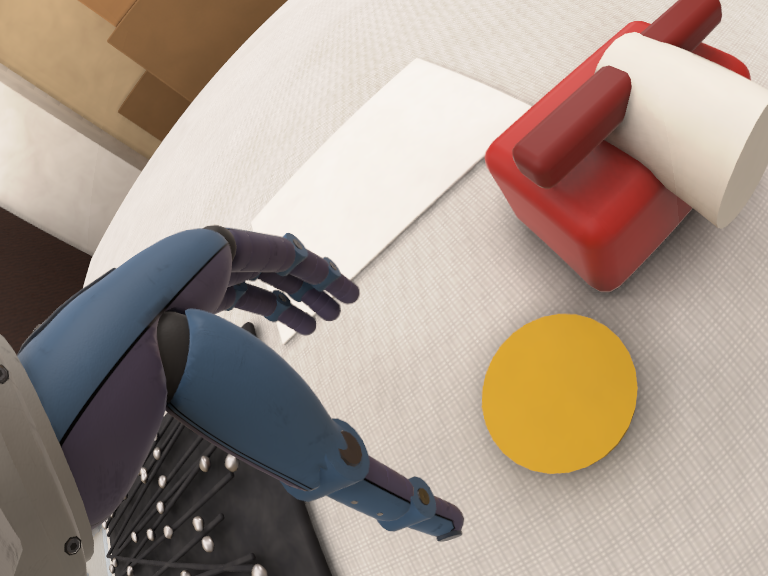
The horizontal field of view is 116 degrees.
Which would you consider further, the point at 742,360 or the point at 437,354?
the point at 437,354

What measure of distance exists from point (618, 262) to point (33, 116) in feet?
13.278

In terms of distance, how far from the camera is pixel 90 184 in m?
2.777

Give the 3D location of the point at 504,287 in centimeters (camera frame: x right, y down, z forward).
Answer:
(10.6, 0.0, 32.3)

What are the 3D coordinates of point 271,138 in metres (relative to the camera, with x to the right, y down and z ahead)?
(-0.258, -0.342, 0.797)

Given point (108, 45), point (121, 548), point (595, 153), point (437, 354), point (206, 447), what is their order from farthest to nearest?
1. point (108, 45)
2. point (121, 548)
3. point (206, 447)
4. point (437, 354)
5. point (595, 153)

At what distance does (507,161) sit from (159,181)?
175.1cm

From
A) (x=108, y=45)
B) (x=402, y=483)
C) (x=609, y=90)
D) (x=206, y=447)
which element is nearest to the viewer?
(x=402, y=483)

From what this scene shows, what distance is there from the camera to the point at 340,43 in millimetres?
835

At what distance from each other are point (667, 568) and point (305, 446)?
0.875 feet

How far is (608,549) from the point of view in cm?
18.6

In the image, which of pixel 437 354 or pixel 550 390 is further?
pixel 437 354

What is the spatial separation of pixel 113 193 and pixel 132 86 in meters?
1.055

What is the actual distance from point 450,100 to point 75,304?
1.645ft

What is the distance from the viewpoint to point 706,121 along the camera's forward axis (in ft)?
0.416

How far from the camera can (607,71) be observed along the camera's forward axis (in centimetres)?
17.0

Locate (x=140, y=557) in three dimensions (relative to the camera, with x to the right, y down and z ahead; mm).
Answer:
(-425, 471, 446)

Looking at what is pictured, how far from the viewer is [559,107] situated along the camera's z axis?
18.3 cm

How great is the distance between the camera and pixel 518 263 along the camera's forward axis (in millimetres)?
324

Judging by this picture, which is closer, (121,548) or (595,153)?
(595,153)

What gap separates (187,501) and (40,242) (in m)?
3.883

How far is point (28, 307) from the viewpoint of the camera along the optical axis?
7.158 feet

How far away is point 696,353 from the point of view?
20.4 centimetres
